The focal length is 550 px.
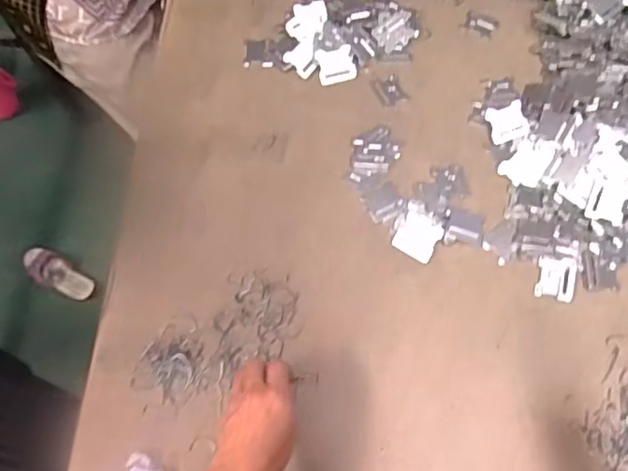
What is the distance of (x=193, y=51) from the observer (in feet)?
2.705

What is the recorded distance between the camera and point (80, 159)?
1.838 meters

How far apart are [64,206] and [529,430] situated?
1642mm

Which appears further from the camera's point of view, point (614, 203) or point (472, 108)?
point (472, 108)

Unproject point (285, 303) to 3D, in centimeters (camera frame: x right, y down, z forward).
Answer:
(-3.1, 8.0, 64.1)

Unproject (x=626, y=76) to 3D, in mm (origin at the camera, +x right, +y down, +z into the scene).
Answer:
(434, -220, 739)

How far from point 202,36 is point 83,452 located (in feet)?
1.914

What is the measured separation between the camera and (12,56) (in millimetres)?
2014

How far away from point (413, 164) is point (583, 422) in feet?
1.236

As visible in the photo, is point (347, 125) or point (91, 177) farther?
point (91, 177)

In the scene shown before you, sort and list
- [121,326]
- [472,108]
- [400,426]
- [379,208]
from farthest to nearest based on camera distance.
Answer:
1. [472,108]
2. [379,208]
3. [121,326]
4. [400,426]

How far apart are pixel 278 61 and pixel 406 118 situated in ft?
0.665

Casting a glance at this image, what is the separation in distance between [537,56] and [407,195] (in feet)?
1.048

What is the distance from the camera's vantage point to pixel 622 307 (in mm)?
620

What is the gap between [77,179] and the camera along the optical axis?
183.2 cm

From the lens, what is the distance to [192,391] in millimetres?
595

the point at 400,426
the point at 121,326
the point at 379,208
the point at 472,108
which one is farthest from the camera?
the point at 472,108

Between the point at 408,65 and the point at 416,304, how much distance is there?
1.229ft

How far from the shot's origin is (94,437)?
0.566 metres

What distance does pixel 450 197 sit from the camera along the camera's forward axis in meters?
0.695

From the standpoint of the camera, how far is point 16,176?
1819 millimetres

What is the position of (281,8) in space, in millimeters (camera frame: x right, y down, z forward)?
(-46, -345, 876)

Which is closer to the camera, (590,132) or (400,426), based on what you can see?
(400,426)
